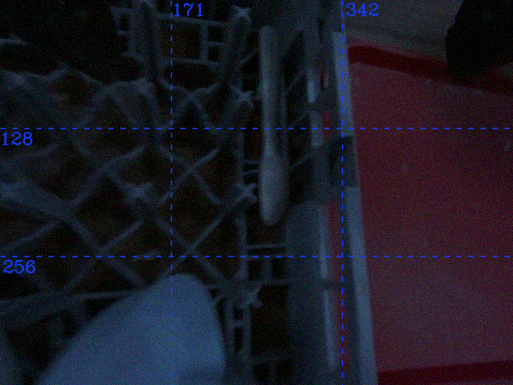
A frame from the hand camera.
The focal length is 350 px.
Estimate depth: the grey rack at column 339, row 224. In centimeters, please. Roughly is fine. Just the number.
19
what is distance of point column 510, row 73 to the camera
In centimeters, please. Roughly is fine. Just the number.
37
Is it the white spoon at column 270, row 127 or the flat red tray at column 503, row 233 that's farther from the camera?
flat red tray
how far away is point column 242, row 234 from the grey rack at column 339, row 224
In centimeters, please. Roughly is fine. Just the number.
8
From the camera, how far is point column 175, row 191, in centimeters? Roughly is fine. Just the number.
24
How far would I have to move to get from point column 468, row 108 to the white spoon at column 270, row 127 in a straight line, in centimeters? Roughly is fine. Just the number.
23
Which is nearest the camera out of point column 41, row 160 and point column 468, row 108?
point column 41, row 160
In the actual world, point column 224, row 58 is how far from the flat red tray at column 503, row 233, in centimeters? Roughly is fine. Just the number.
31
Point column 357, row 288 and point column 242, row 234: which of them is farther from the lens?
point column 242, row 234
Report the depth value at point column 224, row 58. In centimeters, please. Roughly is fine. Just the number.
24
